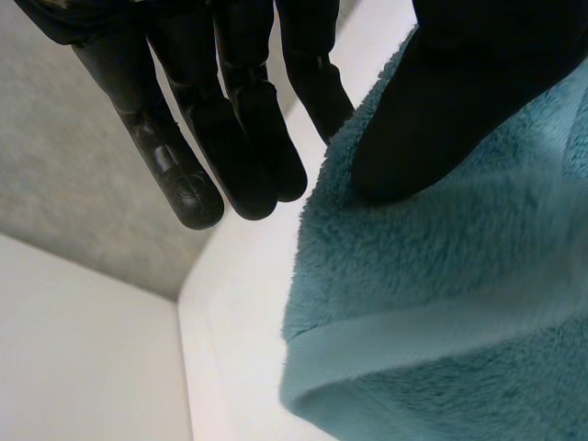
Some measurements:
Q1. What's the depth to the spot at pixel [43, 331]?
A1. ~0.386 metres

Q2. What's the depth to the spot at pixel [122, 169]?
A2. ~0.551 metres

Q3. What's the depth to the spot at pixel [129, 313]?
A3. ~0.506 metres

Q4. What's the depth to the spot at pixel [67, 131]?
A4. ~0.512 metres

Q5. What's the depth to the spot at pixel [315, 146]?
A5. ~0.449 metres

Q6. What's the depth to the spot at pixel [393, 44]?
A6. ~0.409 metres

